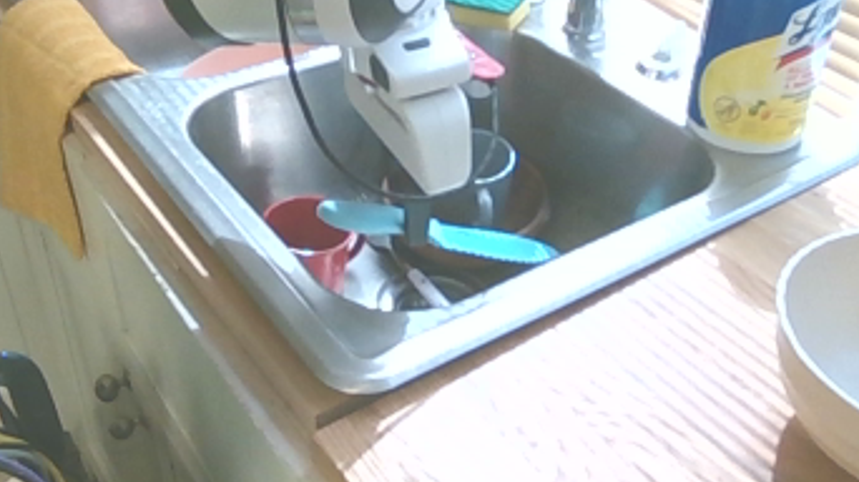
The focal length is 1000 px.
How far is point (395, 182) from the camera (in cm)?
86.4
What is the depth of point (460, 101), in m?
0.734
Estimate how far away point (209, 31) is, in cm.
69.0
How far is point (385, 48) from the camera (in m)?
0.738
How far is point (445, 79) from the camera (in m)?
0.722
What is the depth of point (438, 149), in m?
0.735
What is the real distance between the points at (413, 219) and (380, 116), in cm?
9.5
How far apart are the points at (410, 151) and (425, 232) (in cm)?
12.2
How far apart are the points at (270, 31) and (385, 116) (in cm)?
16.5
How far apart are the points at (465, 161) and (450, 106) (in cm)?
4.4
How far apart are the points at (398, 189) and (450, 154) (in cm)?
13.6
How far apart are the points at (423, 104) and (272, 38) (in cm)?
12.3
